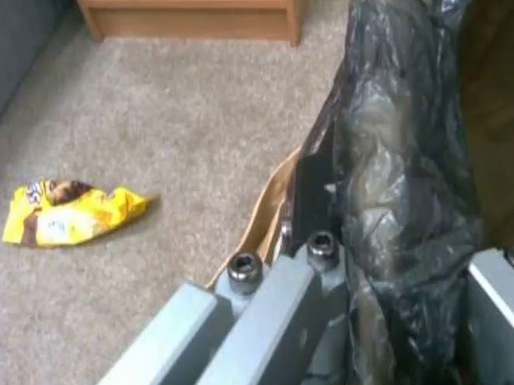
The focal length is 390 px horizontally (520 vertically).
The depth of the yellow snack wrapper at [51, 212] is 48 centimetres.
